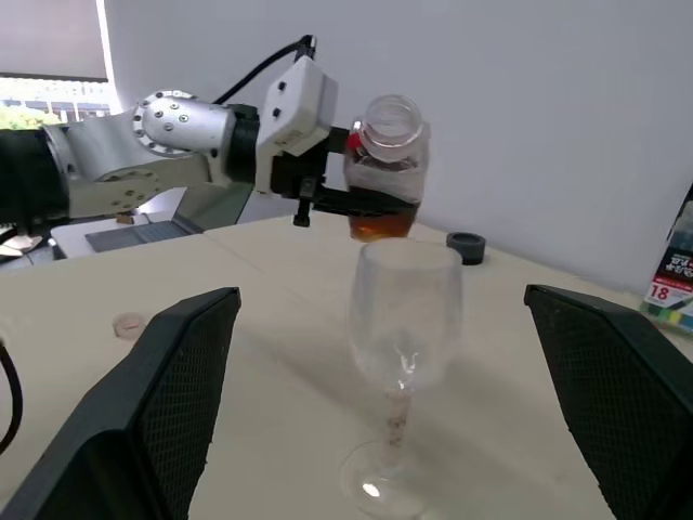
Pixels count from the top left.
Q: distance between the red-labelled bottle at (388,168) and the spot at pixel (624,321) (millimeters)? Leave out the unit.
219
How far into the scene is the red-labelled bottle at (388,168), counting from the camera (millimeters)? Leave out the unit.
279
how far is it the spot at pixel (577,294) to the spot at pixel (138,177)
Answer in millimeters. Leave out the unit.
276
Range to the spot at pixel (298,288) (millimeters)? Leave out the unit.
560
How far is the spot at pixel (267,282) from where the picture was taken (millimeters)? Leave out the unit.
576
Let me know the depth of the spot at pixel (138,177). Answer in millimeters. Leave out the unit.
284
